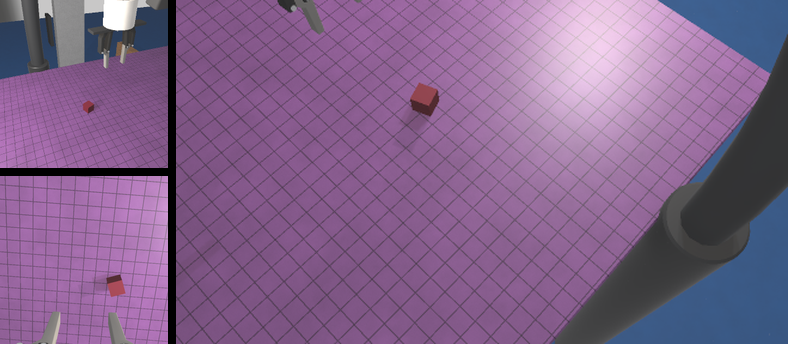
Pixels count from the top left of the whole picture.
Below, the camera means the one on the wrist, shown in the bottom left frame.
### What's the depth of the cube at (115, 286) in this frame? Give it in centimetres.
32.4 cm

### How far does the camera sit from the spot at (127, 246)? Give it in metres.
0.328 m

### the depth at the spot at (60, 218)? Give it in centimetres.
31.8 cm

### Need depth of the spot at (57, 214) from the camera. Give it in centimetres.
31.7 cm

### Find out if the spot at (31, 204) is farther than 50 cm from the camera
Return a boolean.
false

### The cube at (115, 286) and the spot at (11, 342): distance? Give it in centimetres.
23.1 cm

